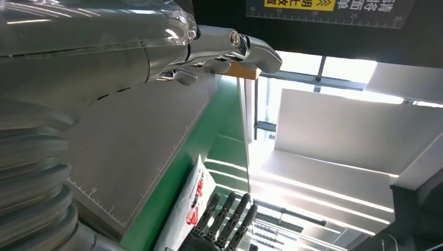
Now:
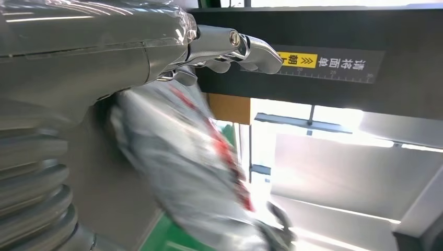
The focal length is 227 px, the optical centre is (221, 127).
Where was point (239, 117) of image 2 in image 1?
[244, 70]
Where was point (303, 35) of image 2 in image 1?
out of view
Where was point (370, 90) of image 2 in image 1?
[395, 38]
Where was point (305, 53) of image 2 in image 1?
out of view
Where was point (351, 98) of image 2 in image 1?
[371, 47]
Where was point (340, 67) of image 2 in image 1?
[364, 9]
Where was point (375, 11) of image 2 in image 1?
out of view
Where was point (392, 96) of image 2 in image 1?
[420, 44]
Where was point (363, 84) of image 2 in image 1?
[388, 30]
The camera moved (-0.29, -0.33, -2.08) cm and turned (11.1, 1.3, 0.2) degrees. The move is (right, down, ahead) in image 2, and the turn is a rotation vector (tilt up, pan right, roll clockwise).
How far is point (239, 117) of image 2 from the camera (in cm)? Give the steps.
In image 1: (244, 70)
Lens distortion: small
Without the rotation = (244, 70) rotated by (-11.1, -1.3, -0.2) degrees = (238, 115)
Disparity in y = 115 - 117 = -2 px, too small to triangulate
Estimated depth ~ 51.8 cm
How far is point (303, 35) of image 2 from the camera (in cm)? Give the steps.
In image 1: out of view, so can't triangulate
Estimated depth ~ 32.0 cm
